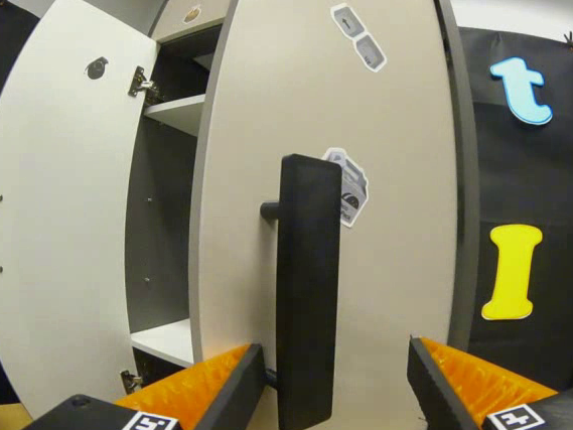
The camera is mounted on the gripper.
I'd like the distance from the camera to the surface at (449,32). 279 mm.
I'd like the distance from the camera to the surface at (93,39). 366 mm.
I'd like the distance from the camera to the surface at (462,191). 269 mm.
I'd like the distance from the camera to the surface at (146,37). 460 mm.
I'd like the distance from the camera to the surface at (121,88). 440 mm.
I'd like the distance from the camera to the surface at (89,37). 358 mm.
